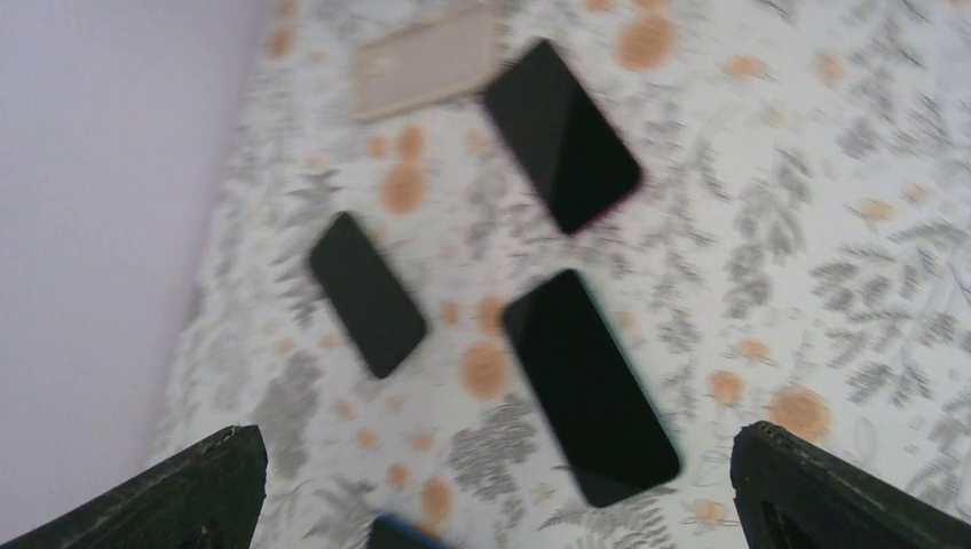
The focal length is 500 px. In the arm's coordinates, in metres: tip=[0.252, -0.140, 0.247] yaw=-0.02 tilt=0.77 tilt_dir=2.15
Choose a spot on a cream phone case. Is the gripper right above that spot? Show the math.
Cream phone case: at (433, 60)
Going straight down, the gripper lands at: (687, 387)
Error right in the picture ≈ -0.188 m
Error up in the picture ≈ 0.277 m
Picture right, in the arm's axes = (cos(yaw), sin(yaw)) = (cos(-0.02), sin(-0.02)) = (1.000, -0.020)
Picture up, in the arm's axes = (-sin(yaw), cos(yaw)) = (0.020, 1.000)
Move = error right × picture right + error up × picture up = -0.188 × (1.000, -0.020) + 0.277 × (0.020, 1.000) = (-0.182, 0.281) m
Goal = tip + move = (0.252, -0.140) + (-0.182, 0.281) = (0.070, 0.141) m
Distance to move = √((-0.182)² + 0.281²) = 0.335 m
Lined up (within 0.02 m)? 0.335 ≥ 0.02, so no
